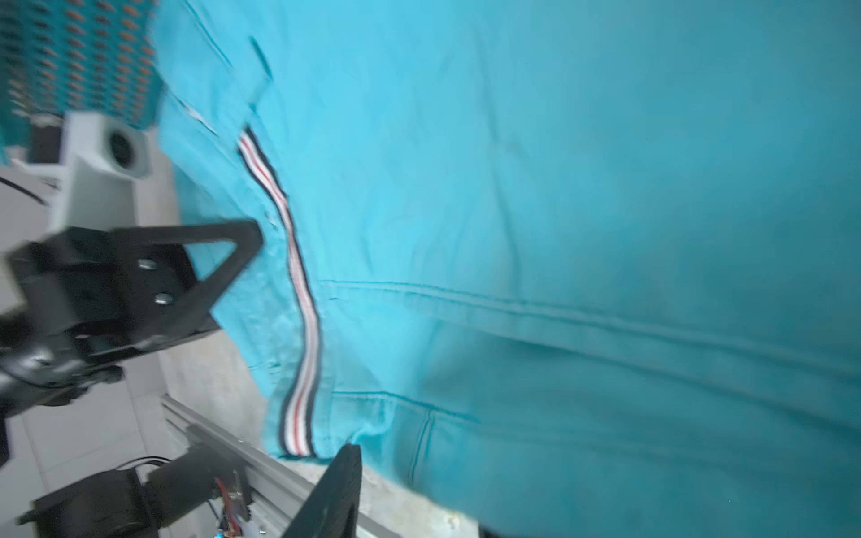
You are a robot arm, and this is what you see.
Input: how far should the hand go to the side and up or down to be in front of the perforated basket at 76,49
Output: 239 mm left, 126 mm up
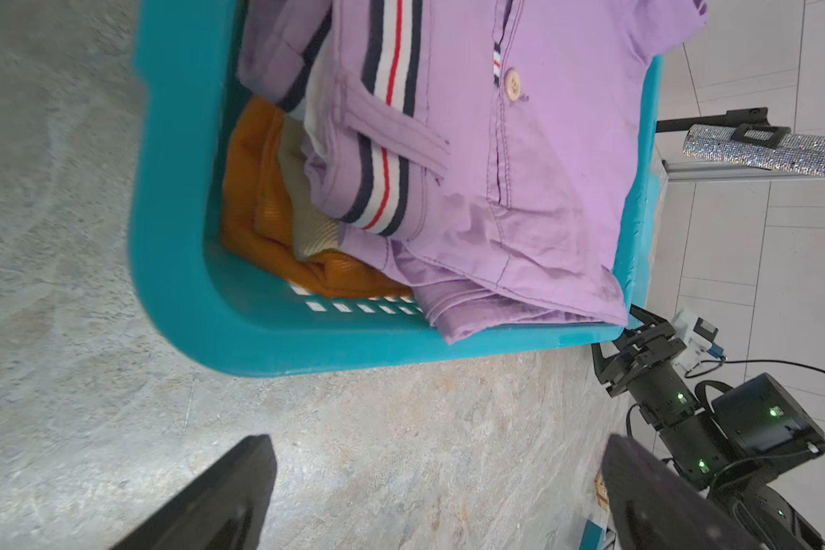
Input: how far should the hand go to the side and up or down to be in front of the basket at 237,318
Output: 51 mm left, 32 mm up
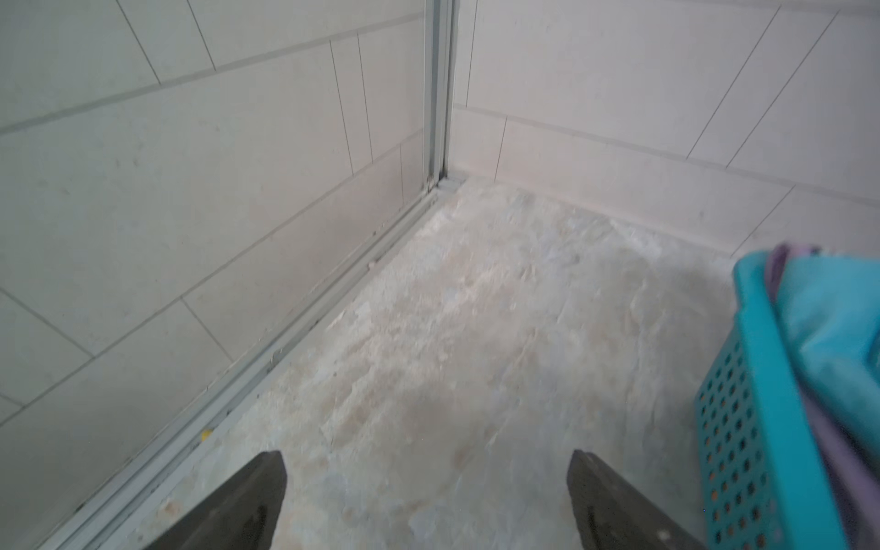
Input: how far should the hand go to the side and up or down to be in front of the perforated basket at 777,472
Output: 130 mm right, 25 mm down
